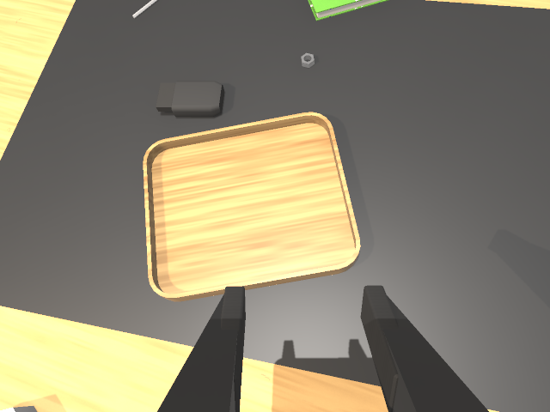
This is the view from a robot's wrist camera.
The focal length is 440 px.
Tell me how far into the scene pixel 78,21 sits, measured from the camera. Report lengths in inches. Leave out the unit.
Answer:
15.4
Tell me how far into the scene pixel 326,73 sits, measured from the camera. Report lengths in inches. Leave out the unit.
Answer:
13.5
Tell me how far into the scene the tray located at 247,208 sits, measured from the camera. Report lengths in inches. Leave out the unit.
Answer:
12.0
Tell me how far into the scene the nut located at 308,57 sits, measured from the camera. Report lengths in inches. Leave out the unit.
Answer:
13.7
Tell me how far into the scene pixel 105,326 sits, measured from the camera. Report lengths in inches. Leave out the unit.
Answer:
11.2
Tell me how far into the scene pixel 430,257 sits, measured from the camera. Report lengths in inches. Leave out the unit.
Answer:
11.1
